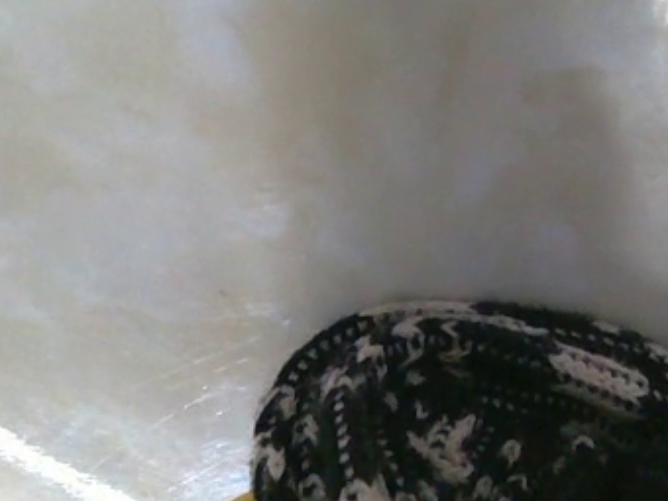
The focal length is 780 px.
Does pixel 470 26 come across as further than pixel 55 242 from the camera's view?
No

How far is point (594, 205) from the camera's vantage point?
7.6cm

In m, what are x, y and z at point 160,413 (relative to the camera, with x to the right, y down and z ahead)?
(-0.023, 0.021, 0.104)

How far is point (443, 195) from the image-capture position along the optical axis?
7.7 cm

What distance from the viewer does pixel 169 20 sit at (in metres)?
0.067

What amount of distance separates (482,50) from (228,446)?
67 mm

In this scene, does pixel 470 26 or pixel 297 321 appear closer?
pixel 470 26

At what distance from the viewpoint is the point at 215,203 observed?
0.261 ft

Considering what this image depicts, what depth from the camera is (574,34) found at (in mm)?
64

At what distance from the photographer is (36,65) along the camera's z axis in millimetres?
71

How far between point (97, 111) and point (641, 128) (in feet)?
0.165

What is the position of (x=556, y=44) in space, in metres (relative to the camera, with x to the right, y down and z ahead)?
(0.019, -0.018, 0.065)

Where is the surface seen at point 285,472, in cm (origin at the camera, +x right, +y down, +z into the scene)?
(-0.4, 2.1, 7.5)

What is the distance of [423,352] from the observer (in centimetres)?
8.1

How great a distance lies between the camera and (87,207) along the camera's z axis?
0.081m

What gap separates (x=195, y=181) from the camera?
78 millimetres

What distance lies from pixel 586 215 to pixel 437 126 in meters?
0.019

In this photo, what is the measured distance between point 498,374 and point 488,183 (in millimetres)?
20

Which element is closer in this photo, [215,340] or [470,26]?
[470,26]

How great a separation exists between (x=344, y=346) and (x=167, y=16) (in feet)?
0.124
